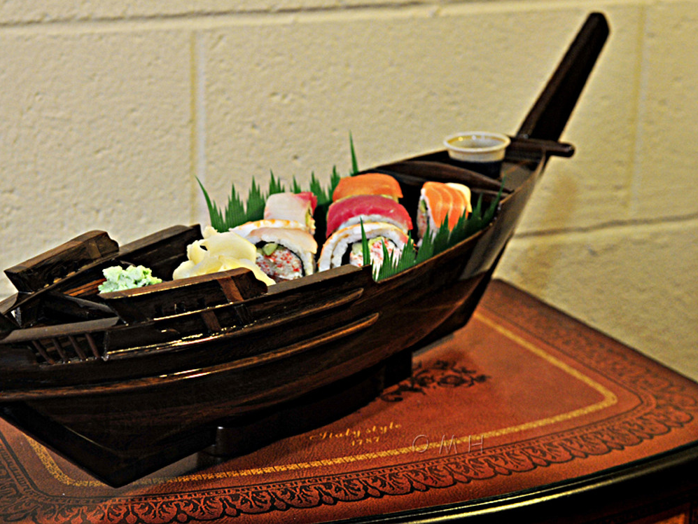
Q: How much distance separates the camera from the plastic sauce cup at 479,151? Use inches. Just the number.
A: 36.2
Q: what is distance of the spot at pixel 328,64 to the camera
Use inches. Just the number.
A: 45.2
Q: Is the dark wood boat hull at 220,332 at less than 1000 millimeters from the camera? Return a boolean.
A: True
